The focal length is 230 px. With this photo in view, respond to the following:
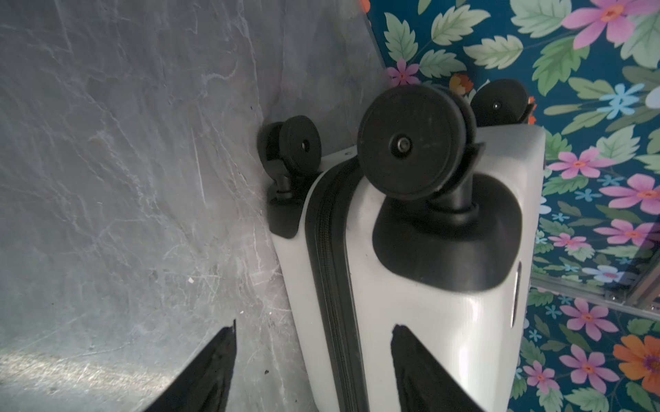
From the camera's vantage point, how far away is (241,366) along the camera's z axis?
265 mm

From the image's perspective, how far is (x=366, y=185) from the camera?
6.45 inches

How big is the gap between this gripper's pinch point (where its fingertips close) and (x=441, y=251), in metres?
0.079

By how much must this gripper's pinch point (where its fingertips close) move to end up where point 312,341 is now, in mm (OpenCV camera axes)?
(-5, 94, 173)

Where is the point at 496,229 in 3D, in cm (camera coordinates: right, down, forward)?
(9.7, 1.0, 12.4)

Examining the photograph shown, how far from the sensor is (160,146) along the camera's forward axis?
0.619ft

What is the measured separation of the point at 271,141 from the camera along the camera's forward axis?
230 millimetres

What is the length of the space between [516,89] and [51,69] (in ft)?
1.456

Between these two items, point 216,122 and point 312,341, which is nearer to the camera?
point 216,122

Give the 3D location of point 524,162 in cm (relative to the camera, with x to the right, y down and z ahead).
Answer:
(15.2, -3.2, 16.8)

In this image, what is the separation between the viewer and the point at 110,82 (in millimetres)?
164

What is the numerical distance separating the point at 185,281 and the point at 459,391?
221 mm

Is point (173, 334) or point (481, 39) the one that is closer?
point (173, 334)

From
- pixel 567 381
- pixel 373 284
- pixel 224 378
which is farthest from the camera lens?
pixel 567 381

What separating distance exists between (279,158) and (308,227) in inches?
3.08

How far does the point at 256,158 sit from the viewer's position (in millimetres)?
249

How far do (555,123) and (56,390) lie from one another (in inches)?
26.21

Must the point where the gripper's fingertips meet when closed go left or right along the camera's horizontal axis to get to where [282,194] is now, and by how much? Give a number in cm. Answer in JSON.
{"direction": "left", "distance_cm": 3.5}

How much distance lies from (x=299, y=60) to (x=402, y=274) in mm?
253

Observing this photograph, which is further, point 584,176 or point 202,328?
point 584,176

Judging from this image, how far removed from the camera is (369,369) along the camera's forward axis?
196mm

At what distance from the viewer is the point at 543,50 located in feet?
1.026

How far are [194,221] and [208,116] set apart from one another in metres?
0.092

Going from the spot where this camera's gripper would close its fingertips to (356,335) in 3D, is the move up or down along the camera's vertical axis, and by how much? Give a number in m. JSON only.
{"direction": "down", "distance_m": 0.046}

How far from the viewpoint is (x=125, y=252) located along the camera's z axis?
0.181 metres

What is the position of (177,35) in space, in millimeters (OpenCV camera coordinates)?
(-115, -134, 188)

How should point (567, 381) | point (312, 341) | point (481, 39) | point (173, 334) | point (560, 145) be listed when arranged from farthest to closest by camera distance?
1. point (567, 381)
2. point (560, 145)
3. point (481, 39)
4. point (312, 341)
5. point (173, 334)
